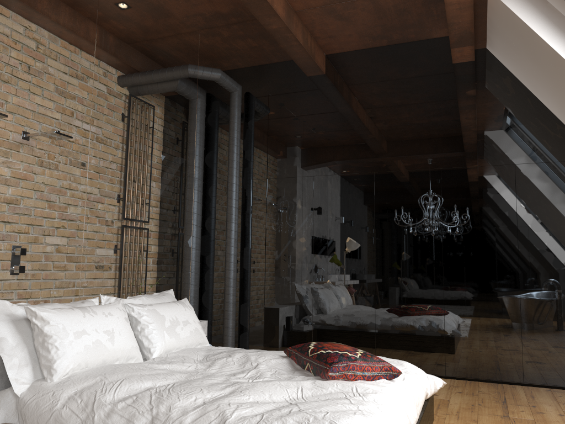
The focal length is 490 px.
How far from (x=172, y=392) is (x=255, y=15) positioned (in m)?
3.17

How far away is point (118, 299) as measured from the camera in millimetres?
3417

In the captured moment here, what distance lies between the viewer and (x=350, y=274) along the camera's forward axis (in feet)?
16.6

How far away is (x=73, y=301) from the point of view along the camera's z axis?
133 inches

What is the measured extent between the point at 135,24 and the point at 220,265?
8.94 ft

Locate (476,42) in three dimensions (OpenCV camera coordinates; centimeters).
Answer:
(186, -163, 470)

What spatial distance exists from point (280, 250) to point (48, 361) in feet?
10.3

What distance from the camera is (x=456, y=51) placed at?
15.3ft

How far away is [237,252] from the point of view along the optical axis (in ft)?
18.3

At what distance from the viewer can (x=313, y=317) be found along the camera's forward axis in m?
5.15

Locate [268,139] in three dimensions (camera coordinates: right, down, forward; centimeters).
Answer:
(-15, -82, 559)

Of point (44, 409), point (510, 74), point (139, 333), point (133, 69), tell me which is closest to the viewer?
point (44, 409)

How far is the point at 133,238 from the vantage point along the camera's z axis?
3.97m

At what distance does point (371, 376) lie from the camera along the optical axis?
2.64 metres

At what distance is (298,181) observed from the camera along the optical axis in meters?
5.39

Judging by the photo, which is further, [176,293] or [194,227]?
[194,227]

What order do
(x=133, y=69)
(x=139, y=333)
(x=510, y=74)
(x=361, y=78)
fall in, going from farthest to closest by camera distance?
(x=361, y=78) > (x=510, y=74) > (x=133, y=69) > (x=139, y=333)

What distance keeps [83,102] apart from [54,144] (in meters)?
0.42

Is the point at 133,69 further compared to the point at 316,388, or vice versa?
the point at 133,69

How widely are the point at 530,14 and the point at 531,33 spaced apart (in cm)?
14

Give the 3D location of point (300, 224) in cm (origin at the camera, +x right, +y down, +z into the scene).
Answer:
(20, 14, 533)

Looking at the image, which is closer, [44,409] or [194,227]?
[44,409]

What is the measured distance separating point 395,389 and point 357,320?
243cm
